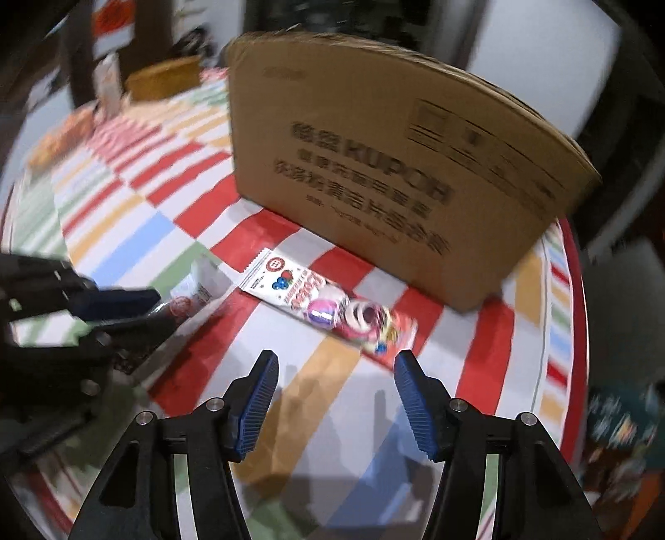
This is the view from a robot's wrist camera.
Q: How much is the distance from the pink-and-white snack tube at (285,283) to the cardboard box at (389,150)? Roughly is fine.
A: They're about 11 cm apart.
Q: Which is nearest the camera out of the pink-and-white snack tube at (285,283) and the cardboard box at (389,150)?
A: Pretty sure it's the cardboard box.
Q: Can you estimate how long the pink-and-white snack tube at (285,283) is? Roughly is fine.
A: I make the pink-and-white snack tube at (285,283) about 13 cm.
